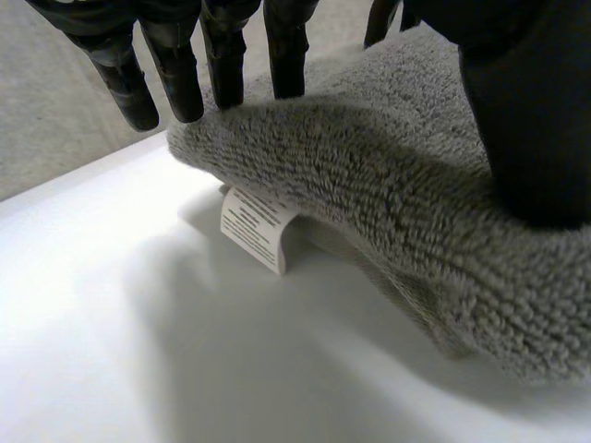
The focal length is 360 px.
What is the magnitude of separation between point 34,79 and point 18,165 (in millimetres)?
129

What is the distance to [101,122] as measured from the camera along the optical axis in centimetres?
58.9

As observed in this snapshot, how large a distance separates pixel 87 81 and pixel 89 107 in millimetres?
39

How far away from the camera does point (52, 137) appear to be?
55.4cm

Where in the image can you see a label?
[257, 226]

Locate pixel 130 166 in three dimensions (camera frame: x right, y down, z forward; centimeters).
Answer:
(-24.9, -8.7, 54.3)

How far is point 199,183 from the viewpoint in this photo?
1.584 ft

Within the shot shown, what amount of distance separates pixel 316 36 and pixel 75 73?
0.491 m

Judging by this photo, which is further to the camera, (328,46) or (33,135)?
(328,46)

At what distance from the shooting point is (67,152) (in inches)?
22.47

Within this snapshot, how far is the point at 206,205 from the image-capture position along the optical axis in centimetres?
44.2

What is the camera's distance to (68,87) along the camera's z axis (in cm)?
55.2

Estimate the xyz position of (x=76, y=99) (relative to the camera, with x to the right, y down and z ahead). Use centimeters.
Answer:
(-34.4, -19.6, 56.2)

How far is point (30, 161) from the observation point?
1.788 ft

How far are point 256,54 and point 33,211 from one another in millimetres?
488

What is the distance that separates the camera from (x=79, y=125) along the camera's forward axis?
573 mm
